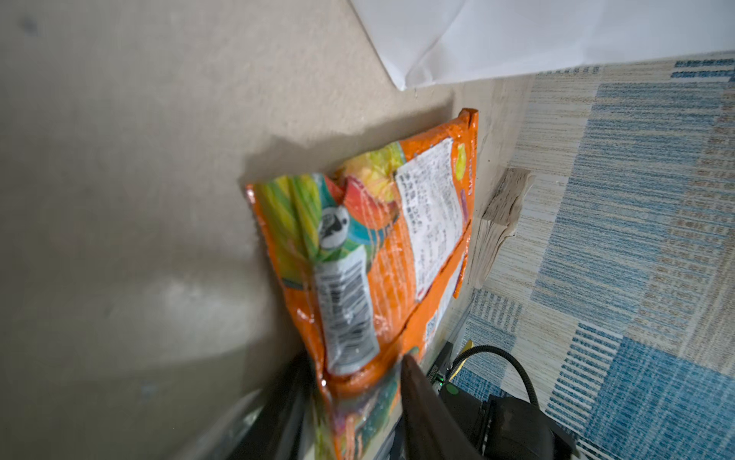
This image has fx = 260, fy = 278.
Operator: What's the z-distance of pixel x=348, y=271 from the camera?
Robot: 6 cm
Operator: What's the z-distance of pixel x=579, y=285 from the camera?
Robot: 49 cm
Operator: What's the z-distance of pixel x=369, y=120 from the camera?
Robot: 9 cm
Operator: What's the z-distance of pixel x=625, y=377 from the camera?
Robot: 47 cm
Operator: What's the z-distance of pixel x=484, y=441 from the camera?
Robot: 27 cm
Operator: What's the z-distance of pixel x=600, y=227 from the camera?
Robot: 47 cm
